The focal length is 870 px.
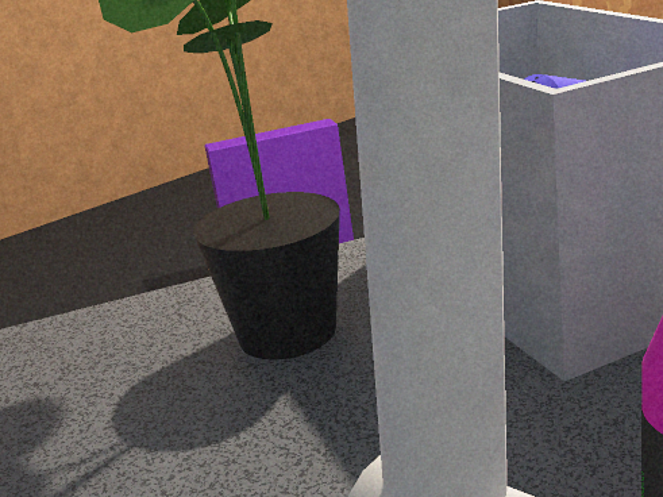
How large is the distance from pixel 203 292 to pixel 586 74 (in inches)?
16.84

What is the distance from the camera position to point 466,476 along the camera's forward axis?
29.0 cm

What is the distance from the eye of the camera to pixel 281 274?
0.69m

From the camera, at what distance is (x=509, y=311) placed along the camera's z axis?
0.69 metres

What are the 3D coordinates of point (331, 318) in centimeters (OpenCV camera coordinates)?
(0.0, 5.9, 74.3)

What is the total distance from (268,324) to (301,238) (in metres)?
0.08

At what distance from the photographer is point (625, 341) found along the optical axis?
655 mm

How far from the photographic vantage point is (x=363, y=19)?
9.74 inches

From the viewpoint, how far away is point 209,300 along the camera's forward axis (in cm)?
85.2

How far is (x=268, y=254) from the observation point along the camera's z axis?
0.68 metres

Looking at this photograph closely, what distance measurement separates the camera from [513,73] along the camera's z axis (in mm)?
879

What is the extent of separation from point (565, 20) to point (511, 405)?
401 millimetres

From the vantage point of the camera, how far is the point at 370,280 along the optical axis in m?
0.28

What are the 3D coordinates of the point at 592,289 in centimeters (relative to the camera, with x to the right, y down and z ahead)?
(18.9, 3.0, 62.4)

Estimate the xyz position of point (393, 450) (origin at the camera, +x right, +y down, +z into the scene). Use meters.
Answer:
(0.021, 0.068, 0.297)
